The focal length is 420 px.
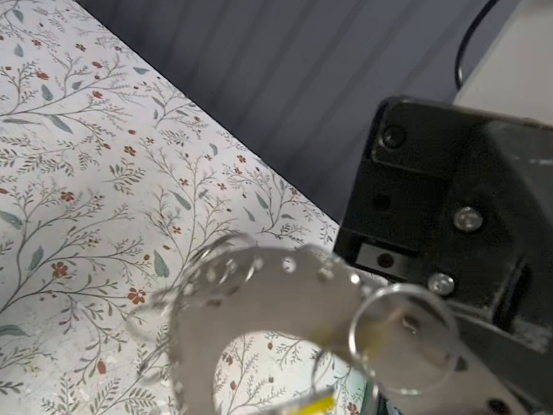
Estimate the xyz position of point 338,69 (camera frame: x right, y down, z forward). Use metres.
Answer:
(0.081, -0.187, 0.678)

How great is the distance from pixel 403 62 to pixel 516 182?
1.853 ft

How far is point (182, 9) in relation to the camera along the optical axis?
27.74 inches

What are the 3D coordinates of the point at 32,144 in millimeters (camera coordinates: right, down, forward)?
(-268, -65, 426)

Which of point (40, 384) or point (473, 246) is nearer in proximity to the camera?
point (473, 246)

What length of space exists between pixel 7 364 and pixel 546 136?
325mm

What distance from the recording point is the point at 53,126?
18.29 inches

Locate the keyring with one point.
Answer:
(196,354)

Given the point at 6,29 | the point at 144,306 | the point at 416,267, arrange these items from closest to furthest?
1. the point at 416,267
2. the point at 144,306
3. the point at 6,29

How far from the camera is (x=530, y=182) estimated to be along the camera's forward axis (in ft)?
0.406

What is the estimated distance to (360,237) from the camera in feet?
0.562

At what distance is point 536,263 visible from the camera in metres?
0.112

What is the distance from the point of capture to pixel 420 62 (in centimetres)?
64.7

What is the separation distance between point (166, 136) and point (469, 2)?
410mm

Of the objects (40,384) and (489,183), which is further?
(40,384)

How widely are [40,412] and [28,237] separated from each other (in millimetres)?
151

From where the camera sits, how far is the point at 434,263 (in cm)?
15.4

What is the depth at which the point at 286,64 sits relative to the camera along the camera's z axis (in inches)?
27.35
